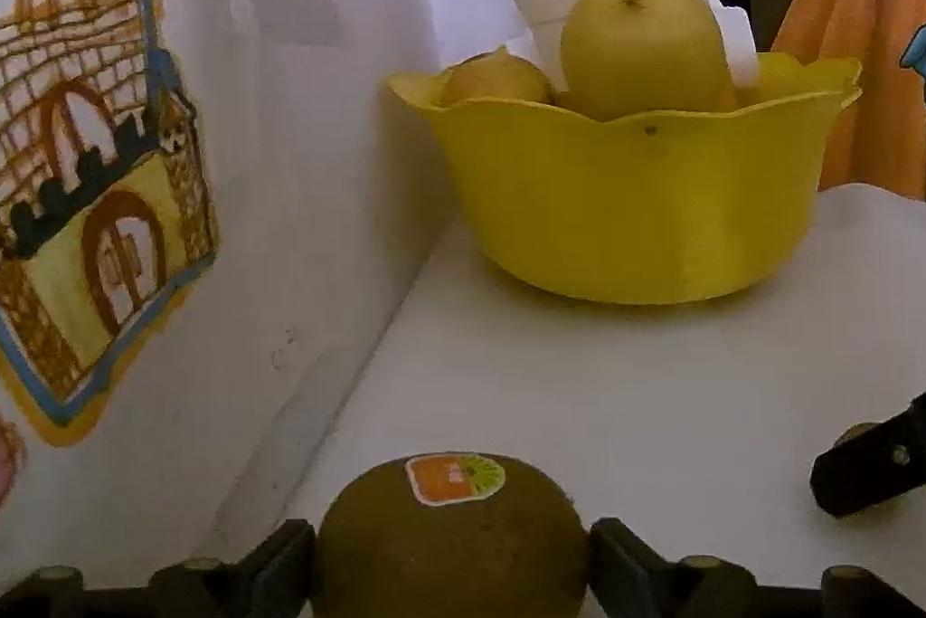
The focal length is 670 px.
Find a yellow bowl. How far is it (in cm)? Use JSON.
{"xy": [663, 206], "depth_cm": 22.8}
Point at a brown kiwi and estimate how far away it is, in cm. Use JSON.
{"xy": [452, 598], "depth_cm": 12.6}
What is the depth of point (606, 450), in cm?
21.5
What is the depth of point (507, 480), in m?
0.144
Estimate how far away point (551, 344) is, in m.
0.273
